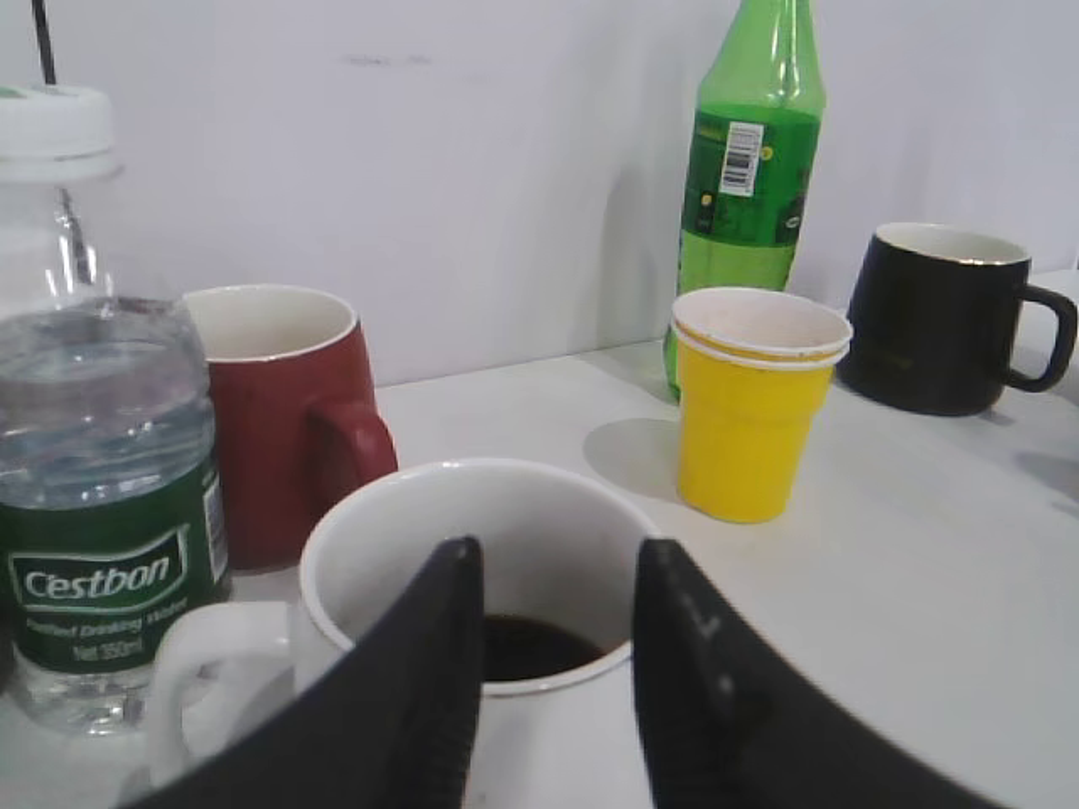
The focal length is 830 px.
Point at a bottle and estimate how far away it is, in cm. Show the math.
Location: (762, 88)
Edge pixels: (691, 139), (813, 157)
Apparent size = √((813 − 691)² + (157 − 139)²) = 123 px
Actual size ≈ 5.7 cm
Depth = focal length × actual size ÷ apparent size = 830 × 5.7 ÷ 123 = 38.5 cm
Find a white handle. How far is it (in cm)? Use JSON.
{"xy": [214, 632], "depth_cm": 17.4}
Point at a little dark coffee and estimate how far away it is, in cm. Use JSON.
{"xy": [523, 648], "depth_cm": 22.2}
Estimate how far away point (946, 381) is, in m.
0.45
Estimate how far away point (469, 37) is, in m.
0.40
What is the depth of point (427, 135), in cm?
40.5
